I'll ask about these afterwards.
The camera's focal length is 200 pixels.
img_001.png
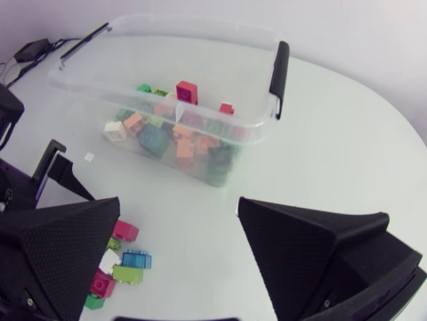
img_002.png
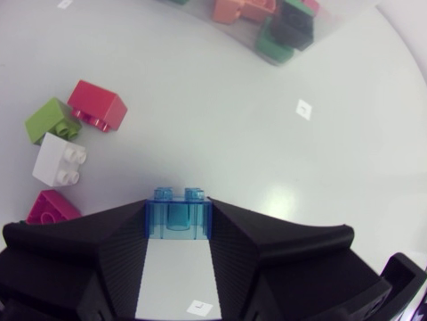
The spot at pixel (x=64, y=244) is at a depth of 3.3 cm.
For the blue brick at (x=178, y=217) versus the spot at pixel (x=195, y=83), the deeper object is the spot at pixel (x=195, y=83).
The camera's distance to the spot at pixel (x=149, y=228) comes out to 9.0 cm.
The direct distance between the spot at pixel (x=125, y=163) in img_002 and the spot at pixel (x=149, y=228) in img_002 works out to 6.4 cm.
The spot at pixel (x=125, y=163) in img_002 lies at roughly 13.6 cm from the camera.
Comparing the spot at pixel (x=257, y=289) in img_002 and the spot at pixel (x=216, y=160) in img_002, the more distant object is the spot at pixel (x=216, y=160) in img_002.
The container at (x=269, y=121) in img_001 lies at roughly 14.8 cm from the camera.
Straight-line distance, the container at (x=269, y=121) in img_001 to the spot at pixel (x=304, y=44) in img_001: 48.9 cm.
